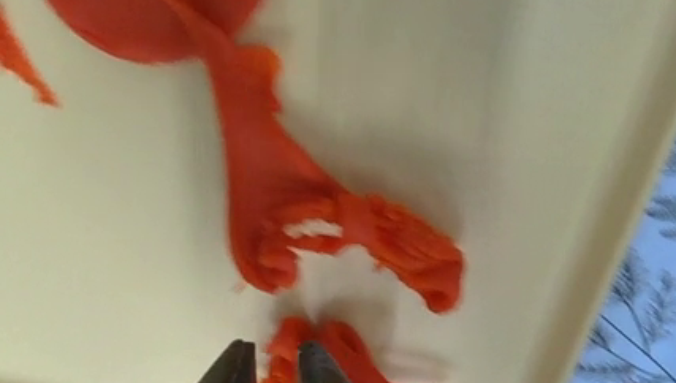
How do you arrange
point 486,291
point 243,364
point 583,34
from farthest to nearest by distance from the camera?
point 486,291, point 583,34, point 243,364

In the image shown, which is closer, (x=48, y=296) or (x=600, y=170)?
(x=600, y=170)

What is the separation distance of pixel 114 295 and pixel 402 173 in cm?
9.3

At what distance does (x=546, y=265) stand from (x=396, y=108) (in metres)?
0.060

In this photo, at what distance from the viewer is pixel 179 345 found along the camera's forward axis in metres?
0.206

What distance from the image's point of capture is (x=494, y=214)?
0.184 meters

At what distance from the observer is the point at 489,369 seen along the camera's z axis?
7.93 inches

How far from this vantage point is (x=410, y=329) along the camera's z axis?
0.651ft

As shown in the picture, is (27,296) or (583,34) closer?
(583,34)

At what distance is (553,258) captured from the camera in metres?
0.188

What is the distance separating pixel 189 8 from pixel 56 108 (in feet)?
0.157

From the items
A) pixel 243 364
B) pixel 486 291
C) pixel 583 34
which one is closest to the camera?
pixel 243 364

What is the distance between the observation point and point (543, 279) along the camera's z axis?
0.624 feet

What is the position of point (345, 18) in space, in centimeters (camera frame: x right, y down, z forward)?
(0.1, -4.1, 16.9)

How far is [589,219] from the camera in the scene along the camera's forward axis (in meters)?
0.183

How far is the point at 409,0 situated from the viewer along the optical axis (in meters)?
0.167

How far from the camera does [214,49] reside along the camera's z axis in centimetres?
16.8

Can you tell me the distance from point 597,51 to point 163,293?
132mm

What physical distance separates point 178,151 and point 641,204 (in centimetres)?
11.7

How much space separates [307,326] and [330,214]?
0.042 metres

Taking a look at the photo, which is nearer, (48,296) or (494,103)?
(494,103)

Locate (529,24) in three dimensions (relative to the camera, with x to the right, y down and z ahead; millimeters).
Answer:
(44, -38, 168)

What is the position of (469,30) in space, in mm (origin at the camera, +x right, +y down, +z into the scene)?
(30, -37, 169)
